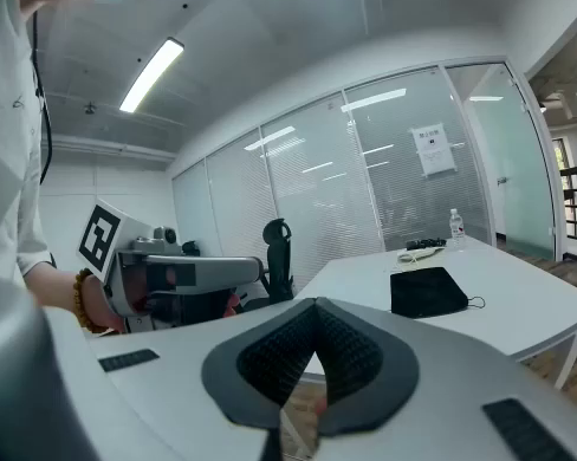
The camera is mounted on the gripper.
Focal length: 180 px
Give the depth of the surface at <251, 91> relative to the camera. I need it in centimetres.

I'd say 204.0 centimetres.

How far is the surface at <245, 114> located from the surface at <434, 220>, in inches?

~101.6 inches

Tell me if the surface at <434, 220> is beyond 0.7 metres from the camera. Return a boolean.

True

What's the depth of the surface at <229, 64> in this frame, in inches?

That's 80.0 inches.

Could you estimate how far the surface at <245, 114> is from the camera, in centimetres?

Roughly 213.0 centimetres from the viewpoint.

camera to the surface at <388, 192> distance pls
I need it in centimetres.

The camera is 147.8 centimetres from the surface at <388, 192>.

